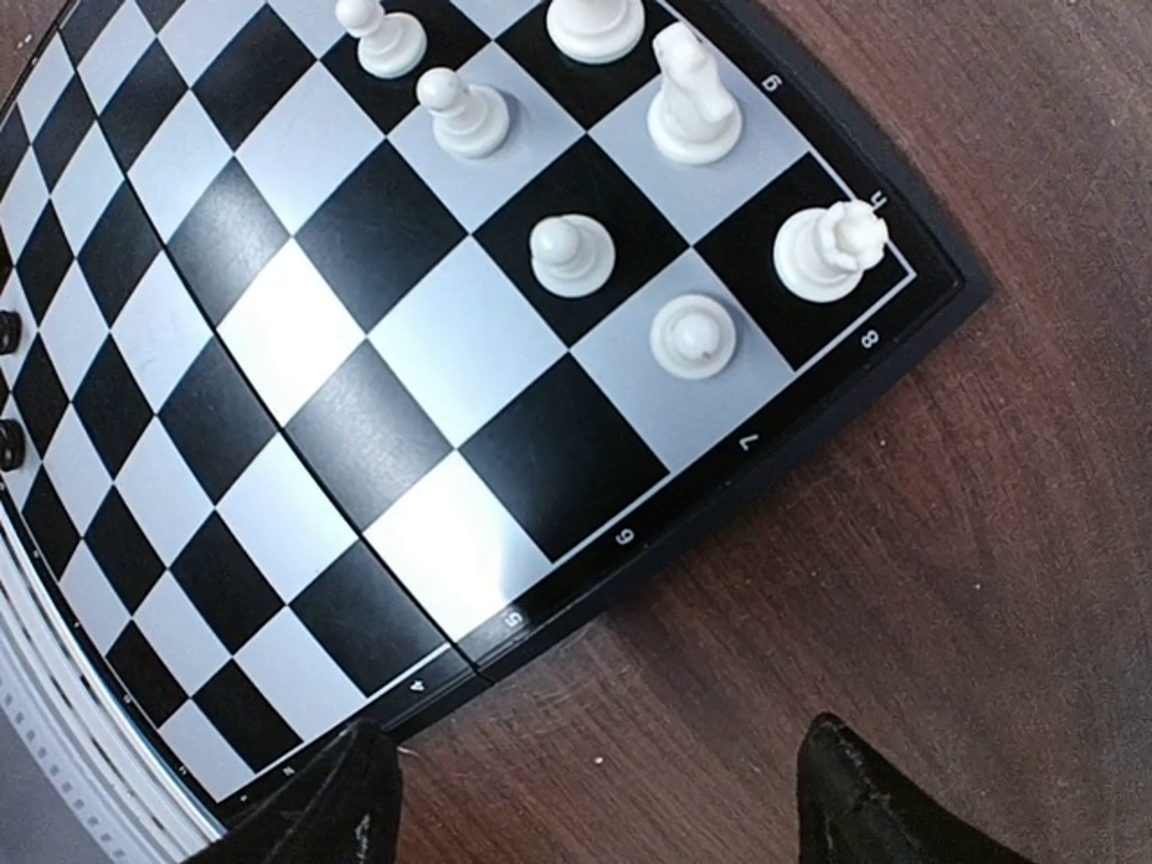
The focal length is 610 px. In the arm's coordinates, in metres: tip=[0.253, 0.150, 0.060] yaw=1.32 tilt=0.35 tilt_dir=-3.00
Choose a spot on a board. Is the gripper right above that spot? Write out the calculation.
Board: pixel (337, 468)
Going straight down, the gripper lands at: (624, 633)
Offset right in the image: about -0.063 m
Offset up in the image: about 0.043 m
Image right, in the arm's axes = (cos(yaw), sin(yaw)) = (cos(1.32), sin(1.32)) = (0.248, 0.969)
Image up, in the arm's axes = (-sin(yaw), cos(yaw)) = (-0.969, 0.248)
Move = offset right * image right + offset up * image up = -0.063 * (0.248, 0.969) + 0.043 * (-0.969, 0.248) = (-0.057, -0.050) m
New position = tip + move = (0.253, 0.150) + (-0.057, -0.050) = (0.196, 0.100) m
Distance to move = sqrt((-0.057)^2 + (-0.050)^2) = 0.076 m
Lined up (within 0.02 m)? 0.076 >= 0.02, so no
